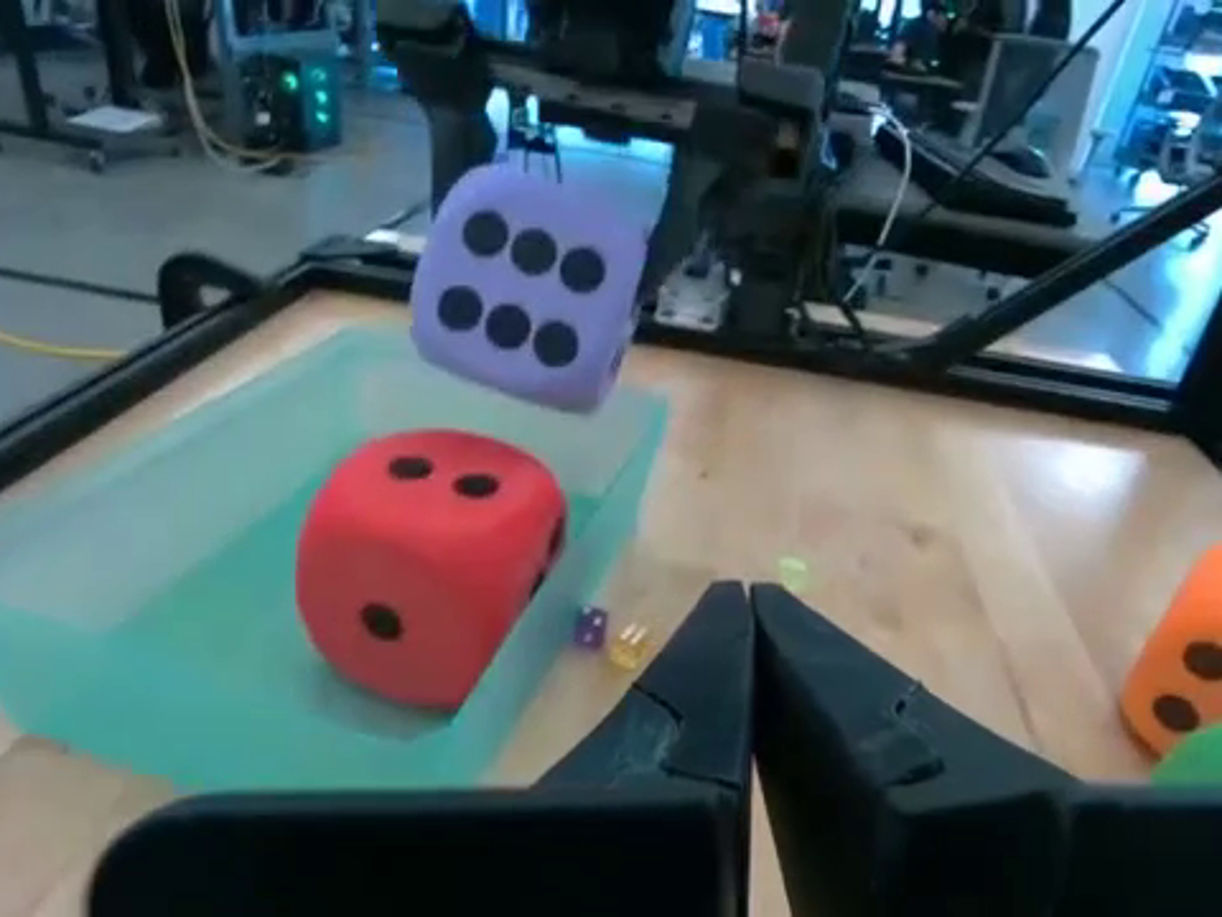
Q: Which way should the camera turn, left or right, for the teal tray seen at (110, 587) to still be visible after whatever is at the centre of the current view has left the frame?
A: left
Q: Which of the purple die seen at (535, 250) or the red die seen at (434, 533) has the larger y coordinate if y increases downward in the image?
A: the red die
